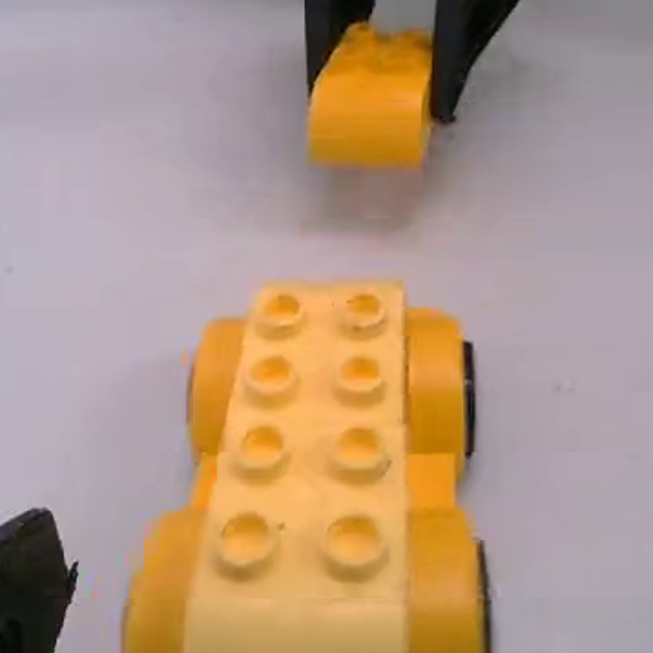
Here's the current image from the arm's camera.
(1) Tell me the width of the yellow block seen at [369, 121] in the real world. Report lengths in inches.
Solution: about 1.3 inches
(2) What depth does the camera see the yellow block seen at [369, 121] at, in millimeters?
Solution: about 197 millimeters
